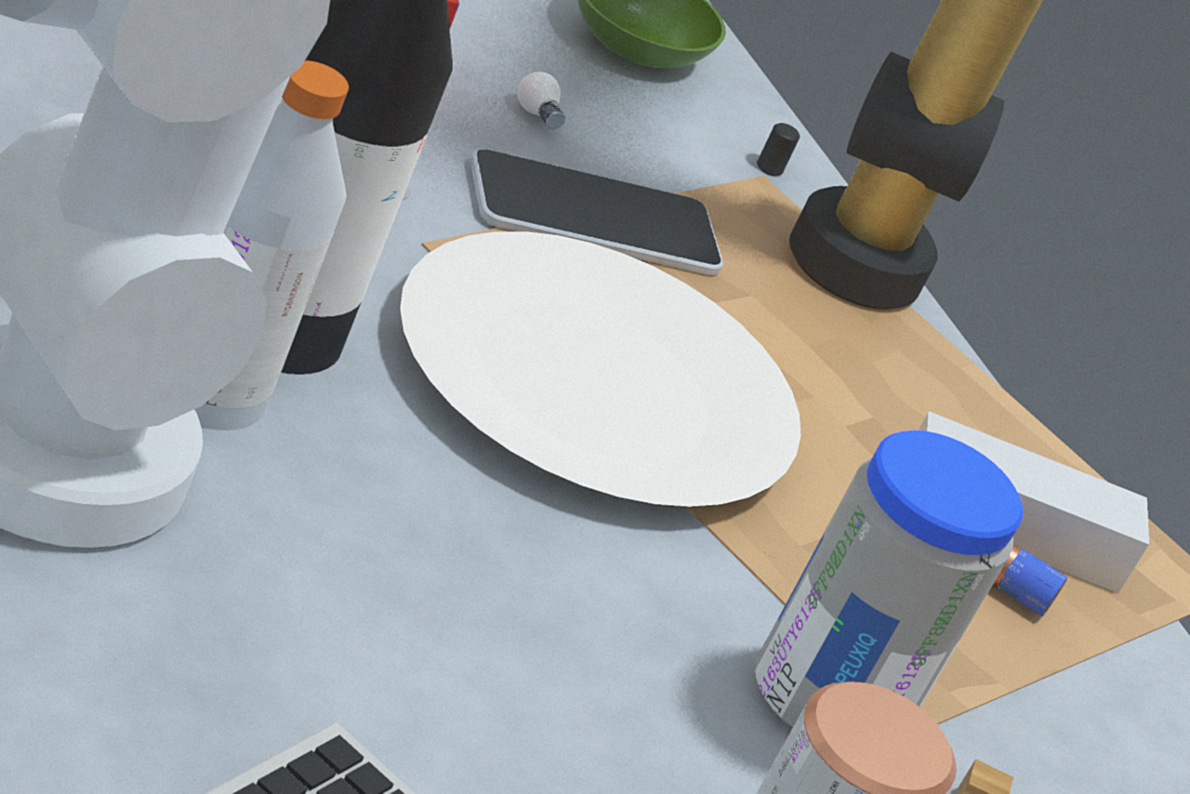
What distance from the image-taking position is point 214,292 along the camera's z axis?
1.278 m

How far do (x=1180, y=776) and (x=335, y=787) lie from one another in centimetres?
50.2

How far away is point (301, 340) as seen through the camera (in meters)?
1.491

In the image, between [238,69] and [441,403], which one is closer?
[238,69]

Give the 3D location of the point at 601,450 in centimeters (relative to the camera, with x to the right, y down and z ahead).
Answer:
(0.4, 2.9, 154.3)

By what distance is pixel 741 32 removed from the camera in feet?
11.670

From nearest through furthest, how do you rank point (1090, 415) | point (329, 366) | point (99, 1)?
1. point (99, 1)
2. point (329, 366)
3. point (1090, 415)

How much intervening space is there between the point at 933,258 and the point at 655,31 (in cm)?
29.9

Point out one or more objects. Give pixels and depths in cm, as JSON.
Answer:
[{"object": "battery", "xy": [1030, 580], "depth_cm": 156.4}, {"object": "jar", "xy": [893, 574], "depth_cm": 135.0}]

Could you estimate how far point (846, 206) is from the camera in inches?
69.72

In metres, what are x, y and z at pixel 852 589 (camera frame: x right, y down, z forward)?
(0.124, 0.093, 1.365)

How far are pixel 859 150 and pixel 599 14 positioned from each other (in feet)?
0.807

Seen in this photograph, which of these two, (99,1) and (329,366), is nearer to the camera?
(99,1)

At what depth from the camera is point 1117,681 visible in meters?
1.557

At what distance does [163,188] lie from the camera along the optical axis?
124.7cm

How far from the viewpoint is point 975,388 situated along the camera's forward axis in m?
1.747

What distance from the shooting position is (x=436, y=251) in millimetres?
1614

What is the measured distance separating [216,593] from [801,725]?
290 mm
